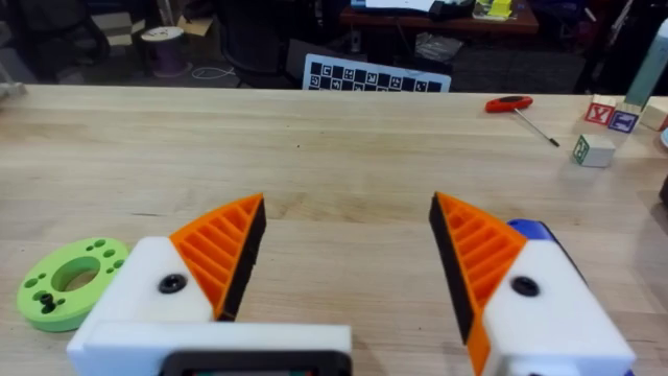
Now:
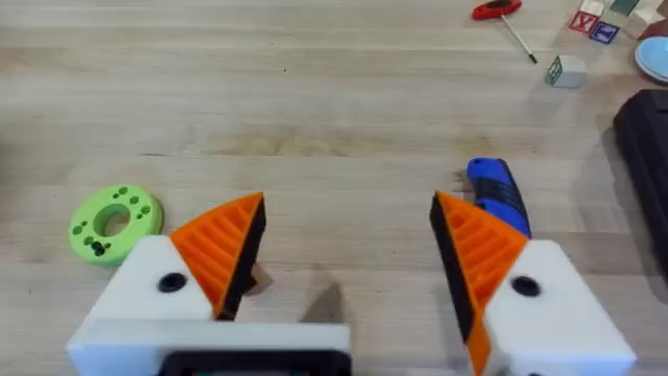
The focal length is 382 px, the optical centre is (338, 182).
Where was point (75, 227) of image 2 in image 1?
[30, 280]
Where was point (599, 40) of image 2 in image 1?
[619, 129]
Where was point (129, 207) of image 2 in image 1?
[101, 260]
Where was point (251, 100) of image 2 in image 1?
[260, 170]
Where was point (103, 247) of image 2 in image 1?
[55, 303]
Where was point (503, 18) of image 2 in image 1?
[517, 111]
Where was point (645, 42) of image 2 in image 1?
[666, 130]
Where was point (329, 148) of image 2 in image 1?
[341, 214]
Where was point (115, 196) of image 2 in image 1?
[88, 249]
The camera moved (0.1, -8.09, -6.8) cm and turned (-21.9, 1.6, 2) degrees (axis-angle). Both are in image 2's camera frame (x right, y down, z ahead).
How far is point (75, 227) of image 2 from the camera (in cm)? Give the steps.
In image 1: (30, 280)
Lens distortion: small
Corrected for the turn = (30, 280) rotated by (21.9, -1.6, -2) degrees = (22, 143)
Shift in y = 143 − 227 = -84 px
Pixels from centre = 143 − 182 = -39 px
Depth = (focal length × move down − pixels from centre × move ahead) / shift = (382 × (-8.09) − (-39) × (-6.8)) / (-84) = (-3090.38 − 265.2) / (-84) = -3355.58 / (-84) = 39.9 cm
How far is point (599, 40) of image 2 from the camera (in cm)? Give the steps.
In image 1: (619, 129)
Lens distortion: small
Corrected for the turn = (619, 129) rotated by (21.9, -1.6, -2) degrees = (637, -45)
Shift in y = -45 − 40 = -85 px
Pixels from centre = -45 − 182 = -227 px
Depth = (focal length × move down − pixels from centre × move ahead) / shift = (382 × (-8.09) − (-227) × (-6.8)) / (-85) = (-3090.38 − 1543.6) / (-85) = -4633.98 / (-85) = 54.5 cm
